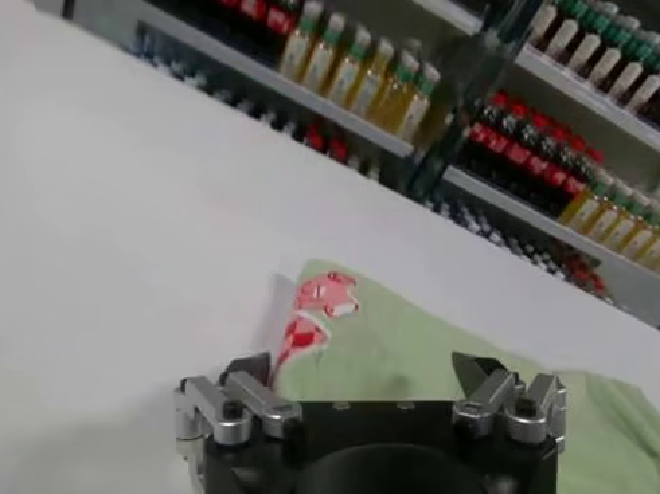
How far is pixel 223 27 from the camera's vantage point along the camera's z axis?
3.832ft

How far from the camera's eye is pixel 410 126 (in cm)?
124.9

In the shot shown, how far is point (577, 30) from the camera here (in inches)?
46.05

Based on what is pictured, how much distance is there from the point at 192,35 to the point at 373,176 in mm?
629

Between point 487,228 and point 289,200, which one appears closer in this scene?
point 289,200

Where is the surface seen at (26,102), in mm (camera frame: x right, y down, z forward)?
(-243, -115, 357)

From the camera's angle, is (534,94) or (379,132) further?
(534,94)

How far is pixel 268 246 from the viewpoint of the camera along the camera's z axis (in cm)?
34.9

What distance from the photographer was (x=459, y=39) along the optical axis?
4.315ft

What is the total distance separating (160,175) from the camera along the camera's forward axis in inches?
14.10

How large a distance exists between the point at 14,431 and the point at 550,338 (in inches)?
17.65

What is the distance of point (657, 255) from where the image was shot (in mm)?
1398

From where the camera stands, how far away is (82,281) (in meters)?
0.251

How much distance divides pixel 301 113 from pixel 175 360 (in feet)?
4.224

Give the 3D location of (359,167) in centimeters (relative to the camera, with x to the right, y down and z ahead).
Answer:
(9.5, -25.4, 141.9)

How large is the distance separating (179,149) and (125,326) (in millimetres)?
212

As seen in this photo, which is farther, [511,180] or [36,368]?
[511,180]

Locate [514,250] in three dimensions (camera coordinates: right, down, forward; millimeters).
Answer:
(612, 11, 1460)

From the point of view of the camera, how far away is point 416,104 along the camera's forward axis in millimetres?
1228

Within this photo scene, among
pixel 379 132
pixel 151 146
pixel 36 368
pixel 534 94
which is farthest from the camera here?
pixel 534 94

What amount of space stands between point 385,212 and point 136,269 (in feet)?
0.992

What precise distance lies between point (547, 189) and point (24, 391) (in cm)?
141.3

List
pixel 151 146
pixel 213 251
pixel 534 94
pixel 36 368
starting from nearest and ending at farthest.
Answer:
pixel 36 368 → pixel 213 251 → pixel 151 146 → pixel 534 94
